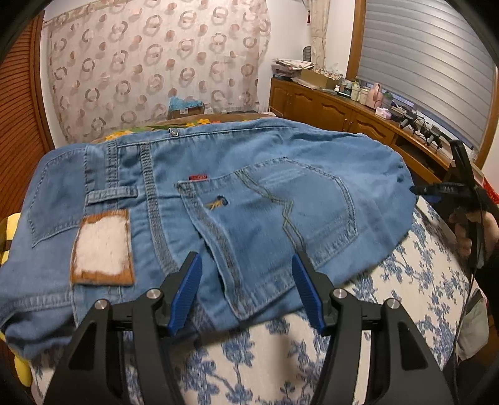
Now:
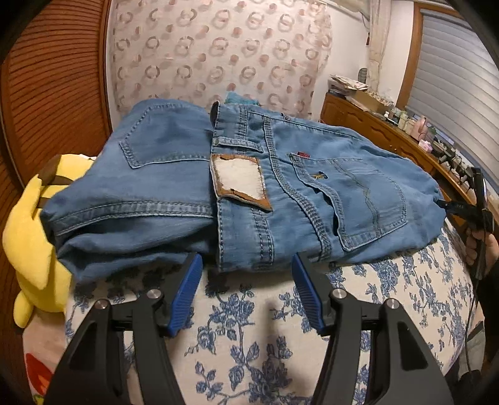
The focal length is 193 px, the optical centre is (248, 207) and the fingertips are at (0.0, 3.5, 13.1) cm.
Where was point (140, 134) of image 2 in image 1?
[40, 200]
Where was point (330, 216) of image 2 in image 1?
[215, 273]
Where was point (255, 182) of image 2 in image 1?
[120, 246]
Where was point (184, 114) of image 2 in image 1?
[75, 163]
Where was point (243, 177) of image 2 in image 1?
[106, 244]
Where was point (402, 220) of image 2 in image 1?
[349, 234]
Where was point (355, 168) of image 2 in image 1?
[274, 175]
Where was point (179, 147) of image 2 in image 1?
[64, 212]
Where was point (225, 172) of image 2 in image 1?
[87, 244]
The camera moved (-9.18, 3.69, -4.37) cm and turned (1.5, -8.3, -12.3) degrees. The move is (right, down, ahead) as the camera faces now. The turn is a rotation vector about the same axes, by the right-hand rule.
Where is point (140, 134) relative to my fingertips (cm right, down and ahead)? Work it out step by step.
Same point in image 1: (40, 200)
Lens distortion: too large to triangulate
Estimated depth ≈ 21.3 cm
Right of the camera ≈ -14.3 cm
Down from the camera ≈ -9.6 cm
Offset = (right, down, depth) - fingertips = (-14.3, -9.6, 21.3) - (0.0, 3.5, 13.1) = (-14.3, -13.1, 8.2) cm
Between the fingers? no
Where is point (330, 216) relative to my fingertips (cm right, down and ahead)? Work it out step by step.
Same point in image 1: (215, 273)
Lens distortion: too large to triangulate
Estimated depth ≈ 16.7 cm
Right of the camera ≈ 7.6 cm
Down from the camera ≈ 0.8 cm
Offset = (right, down, depth) - fingertips = (7.6, 0.8, 16.7) - (0.0, 3.5, 13.1) = (7.6, -2.7, 3.6) cm
Between the fingers? no
